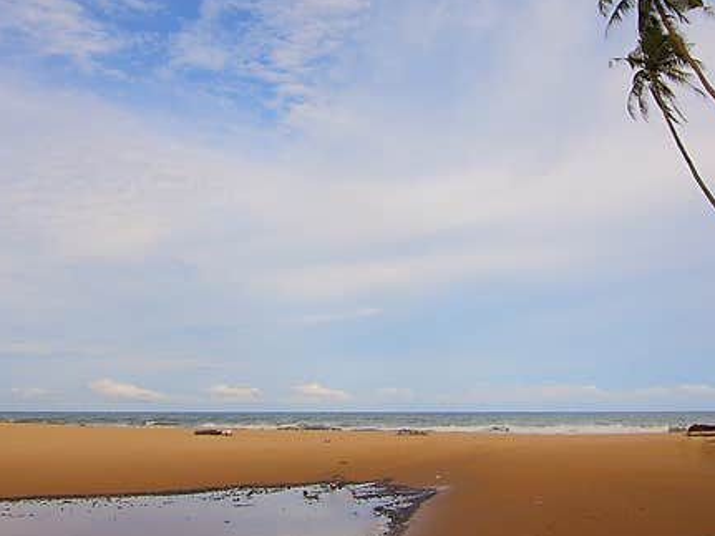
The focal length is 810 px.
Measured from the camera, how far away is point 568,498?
13207 mm

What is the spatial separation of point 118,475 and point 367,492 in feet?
17.6

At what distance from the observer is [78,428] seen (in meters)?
30.5

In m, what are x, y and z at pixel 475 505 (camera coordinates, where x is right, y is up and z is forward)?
(1.82, -3.57, 12.98)

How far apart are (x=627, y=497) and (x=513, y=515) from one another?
249 cm

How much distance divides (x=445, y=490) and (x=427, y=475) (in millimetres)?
2988

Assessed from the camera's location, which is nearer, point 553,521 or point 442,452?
point 553,521

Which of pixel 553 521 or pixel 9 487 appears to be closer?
pixel 553 521

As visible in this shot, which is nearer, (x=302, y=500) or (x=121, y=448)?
(x=302, y=500)

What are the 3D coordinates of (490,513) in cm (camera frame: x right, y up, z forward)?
(189, -342, 1201)

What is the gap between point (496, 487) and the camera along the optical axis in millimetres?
15308

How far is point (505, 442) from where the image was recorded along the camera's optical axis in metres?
29.7

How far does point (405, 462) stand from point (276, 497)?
24.2 feet

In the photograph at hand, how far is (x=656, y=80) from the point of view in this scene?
27.7 m

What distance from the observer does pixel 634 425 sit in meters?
71.4

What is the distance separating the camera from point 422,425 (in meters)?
77.4

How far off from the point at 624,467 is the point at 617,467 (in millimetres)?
138

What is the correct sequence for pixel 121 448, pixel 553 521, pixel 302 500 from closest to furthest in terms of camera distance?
pixel 553 521 → pixel 302 500 → pixel 121 448

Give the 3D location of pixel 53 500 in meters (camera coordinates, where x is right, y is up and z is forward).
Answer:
(-5.01, -3.77, 14.11)

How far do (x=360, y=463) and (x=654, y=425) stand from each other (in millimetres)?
56135

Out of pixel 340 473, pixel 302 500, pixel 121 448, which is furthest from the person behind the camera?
pixel 121 448

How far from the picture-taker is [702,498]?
12744 millimetres

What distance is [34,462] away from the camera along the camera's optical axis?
19.3 m
